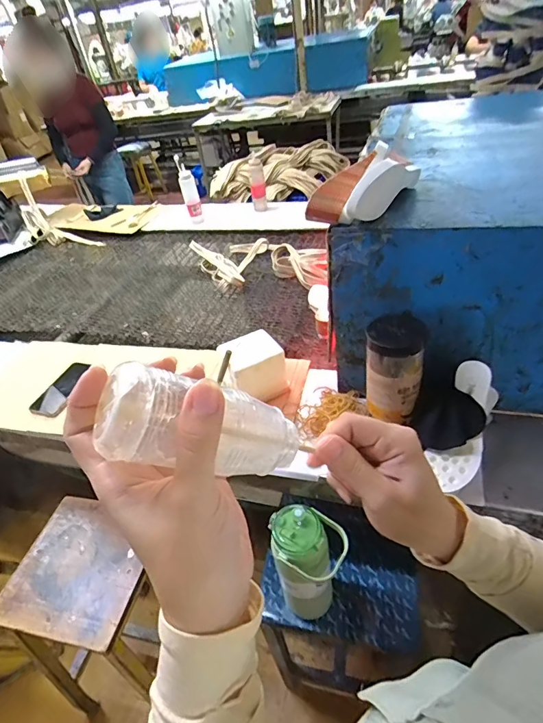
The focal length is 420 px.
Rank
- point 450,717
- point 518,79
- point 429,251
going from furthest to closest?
point 518,79 > point 429,251 > point 450,717

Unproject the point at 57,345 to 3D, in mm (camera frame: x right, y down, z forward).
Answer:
(-568, -43, 1112)

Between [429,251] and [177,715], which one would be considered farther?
[429,251]

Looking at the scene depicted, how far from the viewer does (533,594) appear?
11.66 inches

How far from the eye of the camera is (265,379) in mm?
839

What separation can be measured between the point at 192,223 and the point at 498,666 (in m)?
1.692

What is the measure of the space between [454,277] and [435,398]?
210mm

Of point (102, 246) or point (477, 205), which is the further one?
point (102, 246)

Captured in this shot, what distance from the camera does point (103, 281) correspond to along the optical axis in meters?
1.468

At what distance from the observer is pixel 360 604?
0.798 metres

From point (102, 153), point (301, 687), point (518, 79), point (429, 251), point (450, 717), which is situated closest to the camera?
point (450, 717)

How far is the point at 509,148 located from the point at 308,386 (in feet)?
2.070

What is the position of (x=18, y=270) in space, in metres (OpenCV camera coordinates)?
(-1.001, -0.360, 1.656)

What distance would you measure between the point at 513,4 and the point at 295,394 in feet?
4.668

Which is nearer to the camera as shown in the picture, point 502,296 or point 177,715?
point 177,715

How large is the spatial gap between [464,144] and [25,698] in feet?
6.041

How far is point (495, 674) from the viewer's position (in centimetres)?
24.5

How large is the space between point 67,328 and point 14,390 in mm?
267

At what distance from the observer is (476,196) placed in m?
0.660

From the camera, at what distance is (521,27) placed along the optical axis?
128.9cm

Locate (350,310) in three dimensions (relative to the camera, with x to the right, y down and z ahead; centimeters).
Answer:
(13.6, -8.8, 71.9)

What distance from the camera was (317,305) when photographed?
111.0cm

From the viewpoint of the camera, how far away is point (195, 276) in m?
1.472
